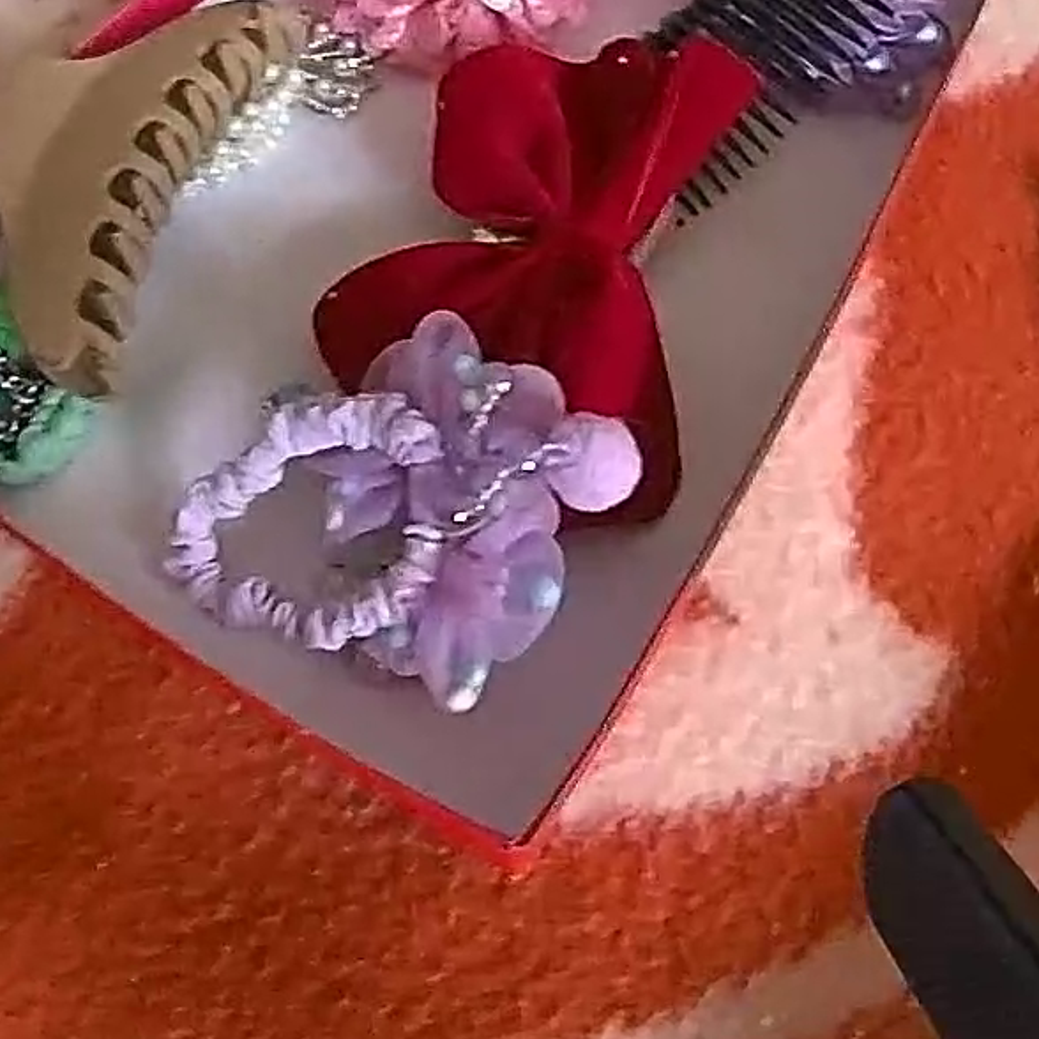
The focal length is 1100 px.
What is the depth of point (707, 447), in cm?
22.2
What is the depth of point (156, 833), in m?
0.201
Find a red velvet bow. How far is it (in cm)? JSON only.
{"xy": [539, 242], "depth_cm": 23.4}
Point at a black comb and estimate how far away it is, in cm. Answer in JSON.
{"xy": [788, 13], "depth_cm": 25.6}
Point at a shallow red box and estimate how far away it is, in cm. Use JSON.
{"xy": [806, 242], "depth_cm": 24.3}
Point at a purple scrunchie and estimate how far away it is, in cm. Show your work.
Pixel: (382, 529)
Edges: (308, 651), (492, 360)
Span in the image = sqrt((492 - 308)^2 + (651 - 360)^2) = 344 px
Real span ≈ 6.3 cm
Distance = focal length * real span / span in the image = 1100 * 6.3 / 344 = 20.1 cm
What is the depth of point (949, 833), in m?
0.088
